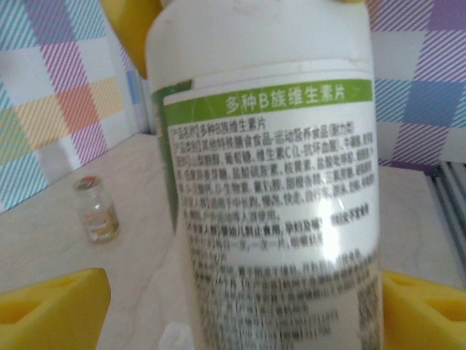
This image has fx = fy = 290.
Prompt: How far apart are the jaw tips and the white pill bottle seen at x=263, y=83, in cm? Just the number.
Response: 6.7

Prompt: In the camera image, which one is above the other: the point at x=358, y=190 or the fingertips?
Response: the point at x=358, y=190

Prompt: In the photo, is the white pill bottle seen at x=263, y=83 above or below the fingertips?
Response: above

